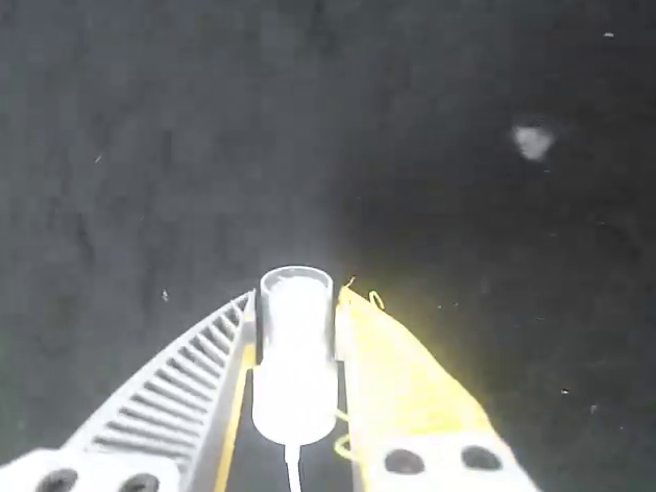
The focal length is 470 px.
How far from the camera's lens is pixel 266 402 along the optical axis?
124 mm

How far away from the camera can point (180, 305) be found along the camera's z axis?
17.3 cm

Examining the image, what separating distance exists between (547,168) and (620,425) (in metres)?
0.097

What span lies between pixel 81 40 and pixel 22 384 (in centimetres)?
13.5

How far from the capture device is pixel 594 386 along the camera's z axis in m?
0.168

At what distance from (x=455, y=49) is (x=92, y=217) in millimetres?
133

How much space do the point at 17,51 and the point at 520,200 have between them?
17.2cm

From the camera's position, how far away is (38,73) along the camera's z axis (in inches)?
6.08

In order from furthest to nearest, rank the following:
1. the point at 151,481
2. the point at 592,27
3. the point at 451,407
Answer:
1. the point at 592,27
2. the point at 451,407
3. the point at 151,481

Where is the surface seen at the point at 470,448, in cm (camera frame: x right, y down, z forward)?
(2.3, 3.3, 7.8)

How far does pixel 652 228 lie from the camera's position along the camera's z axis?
152 mm

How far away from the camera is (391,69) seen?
146mm

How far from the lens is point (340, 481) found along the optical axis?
0.188 m

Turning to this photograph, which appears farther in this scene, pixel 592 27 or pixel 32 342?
pixel 32 342

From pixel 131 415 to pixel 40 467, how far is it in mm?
18

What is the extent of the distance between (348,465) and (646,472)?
10.9cm

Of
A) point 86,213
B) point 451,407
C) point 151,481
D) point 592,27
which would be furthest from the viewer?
point 86,213

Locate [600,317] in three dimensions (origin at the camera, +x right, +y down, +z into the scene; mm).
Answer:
(91, 24, 162)

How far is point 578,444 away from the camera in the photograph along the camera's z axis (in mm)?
175

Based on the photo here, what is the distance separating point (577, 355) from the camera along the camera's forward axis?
166mm

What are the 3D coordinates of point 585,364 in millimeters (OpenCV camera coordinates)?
(88, 41, 167)

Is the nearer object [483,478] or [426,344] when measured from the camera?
[483,478]

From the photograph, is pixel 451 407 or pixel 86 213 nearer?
pixel 451 407
